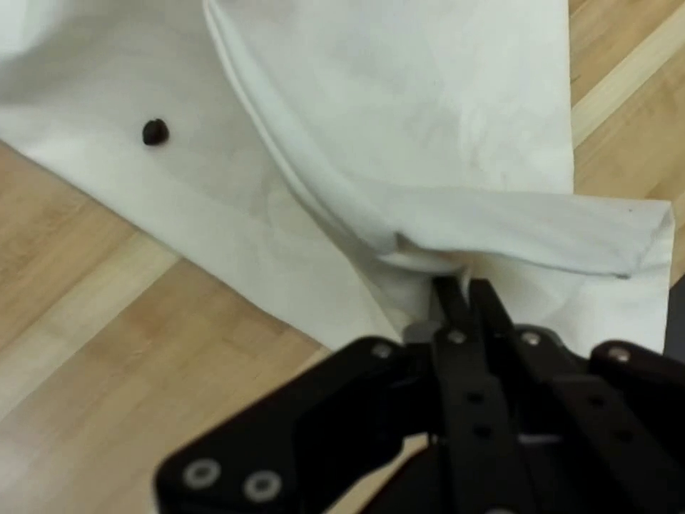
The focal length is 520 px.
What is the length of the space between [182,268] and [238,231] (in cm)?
3.7

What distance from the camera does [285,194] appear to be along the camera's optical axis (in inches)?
12.09

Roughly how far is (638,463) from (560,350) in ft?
0.145

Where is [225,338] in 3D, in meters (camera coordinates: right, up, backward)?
(-0.070, -0.049, -0.319)

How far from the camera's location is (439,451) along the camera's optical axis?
9.0 cm

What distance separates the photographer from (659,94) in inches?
15.07

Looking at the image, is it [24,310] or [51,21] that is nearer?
[51,21]

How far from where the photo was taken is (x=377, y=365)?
0.368ft

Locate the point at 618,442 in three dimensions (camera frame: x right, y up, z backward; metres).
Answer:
(0.045, -0.030, -0.082)

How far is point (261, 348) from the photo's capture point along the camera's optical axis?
0.329 metres

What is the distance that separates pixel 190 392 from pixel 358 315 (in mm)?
113

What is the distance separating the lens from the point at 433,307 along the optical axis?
0.160 m

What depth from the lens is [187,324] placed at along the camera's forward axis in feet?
1.012

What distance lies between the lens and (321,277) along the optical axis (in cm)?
32.9

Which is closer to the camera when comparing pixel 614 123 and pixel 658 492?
pixel 658 492

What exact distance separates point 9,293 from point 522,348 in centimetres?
26.0

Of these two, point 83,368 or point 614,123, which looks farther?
point 614,123
